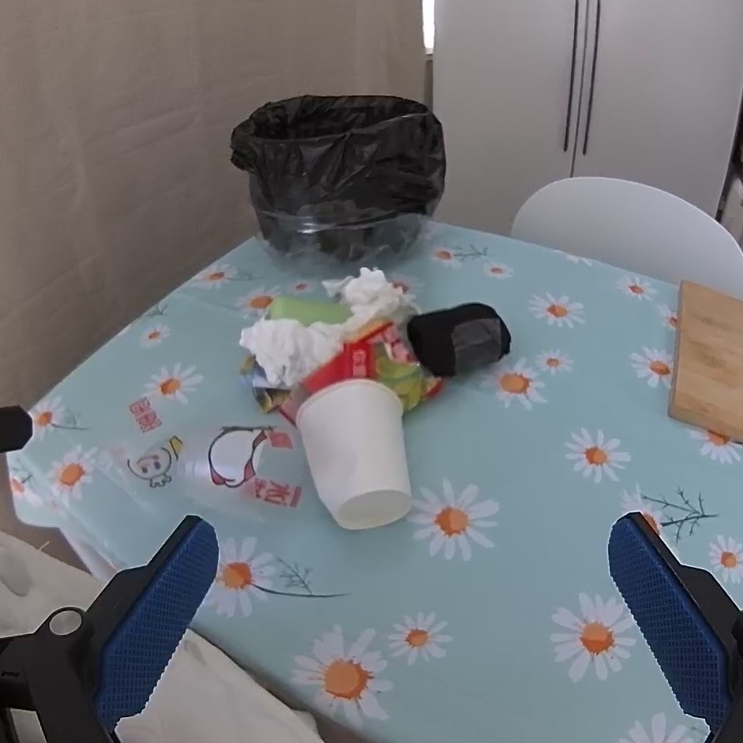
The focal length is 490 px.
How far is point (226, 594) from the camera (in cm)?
29.5
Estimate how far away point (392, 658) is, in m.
0.265
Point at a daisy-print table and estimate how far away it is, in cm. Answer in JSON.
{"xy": [487, 648], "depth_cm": 26.7}
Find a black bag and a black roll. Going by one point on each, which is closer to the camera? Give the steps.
Black bag: pixel (342, 174), depth ≈ 46.6 cm
Black roll: pixel (459, 336), depth ≈ 41.8 cm
Compare the depths: 41.8 < 46.6
Closer: black roll
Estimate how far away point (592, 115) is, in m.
1.263
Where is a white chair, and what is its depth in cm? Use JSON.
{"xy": [630, 229], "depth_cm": 65.4}
